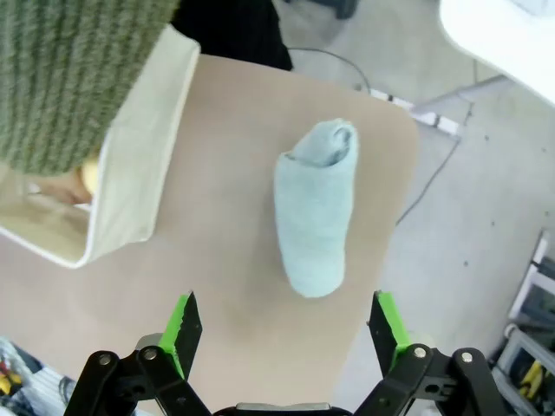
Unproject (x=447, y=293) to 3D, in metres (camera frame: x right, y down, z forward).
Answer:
(0.817, 0.378, 1.348)

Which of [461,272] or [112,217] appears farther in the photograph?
[461,272]

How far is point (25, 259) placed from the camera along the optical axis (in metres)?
0.424

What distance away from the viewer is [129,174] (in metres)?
0.298

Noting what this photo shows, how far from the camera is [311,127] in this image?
0.377 meters

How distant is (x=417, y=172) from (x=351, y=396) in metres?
1.191

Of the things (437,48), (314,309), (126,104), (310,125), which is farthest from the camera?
(437,48)

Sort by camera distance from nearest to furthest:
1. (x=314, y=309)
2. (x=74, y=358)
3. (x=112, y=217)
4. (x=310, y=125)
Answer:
(x=112, y=217), (x=310, y=125), (x=314, y=309), (x=74, y=358)

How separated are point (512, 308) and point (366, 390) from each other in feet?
3.047

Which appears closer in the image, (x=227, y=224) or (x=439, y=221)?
(x=227, y=224)

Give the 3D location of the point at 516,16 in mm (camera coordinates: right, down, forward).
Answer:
(402, -337, 339)

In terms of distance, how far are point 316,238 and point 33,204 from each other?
1.318 ft

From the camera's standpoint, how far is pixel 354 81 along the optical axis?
121.0 cm

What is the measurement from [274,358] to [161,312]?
0.585ft

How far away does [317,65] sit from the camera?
47.36 inches

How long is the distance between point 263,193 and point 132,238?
171 mm

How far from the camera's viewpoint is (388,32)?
1.170 meters

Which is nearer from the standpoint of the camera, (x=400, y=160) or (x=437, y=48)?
(x=400, y=160)

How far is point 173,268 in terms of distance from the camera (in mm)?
413

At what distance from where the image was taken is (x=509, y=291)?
1339mm

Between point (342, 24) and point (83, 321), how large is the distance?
1.383m

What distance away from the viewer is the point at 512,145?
1217mm

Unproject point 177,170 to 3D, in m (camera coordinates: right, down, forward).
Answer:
(-0.130, -0.058, 0.391)
